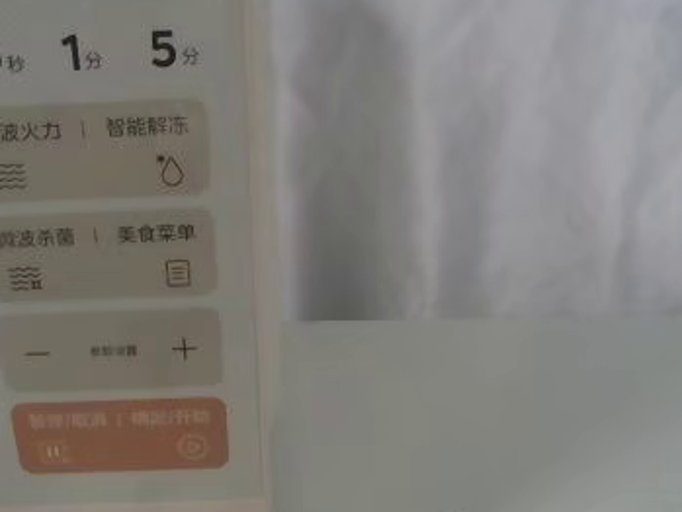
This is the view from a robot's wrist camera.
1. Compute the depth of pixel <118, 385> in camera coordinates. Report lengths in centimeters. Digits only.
20.1
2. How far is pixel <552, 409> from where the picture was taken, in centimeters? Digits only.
39.6
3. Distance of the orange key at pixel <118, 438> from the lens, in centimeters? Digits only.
20.6
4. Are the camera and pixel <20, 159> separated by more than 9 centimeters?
yes
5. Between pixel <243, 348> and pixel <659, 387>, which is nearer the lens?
pixel <243, 348>
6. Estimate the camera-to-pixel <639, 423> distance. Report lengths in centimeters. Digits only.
38.8
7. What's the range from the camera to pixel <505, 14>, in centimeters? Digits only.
51.8
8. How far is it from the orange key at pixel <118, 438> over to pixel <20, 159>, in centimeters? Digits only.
8.1
